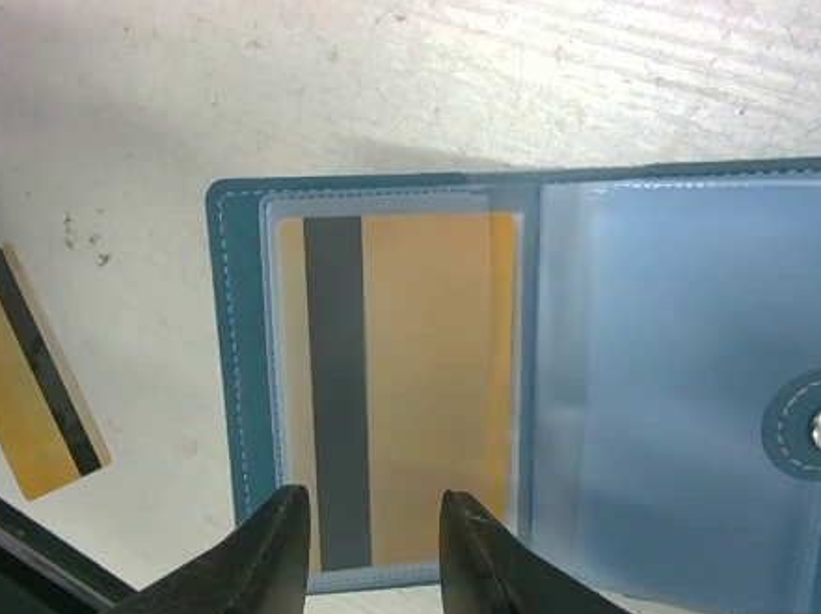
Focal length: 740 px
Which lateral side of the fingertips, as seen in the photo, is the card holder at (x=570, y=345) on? Right
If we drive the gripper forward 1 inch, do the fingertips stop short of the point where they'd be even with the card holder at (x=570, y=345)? Yes
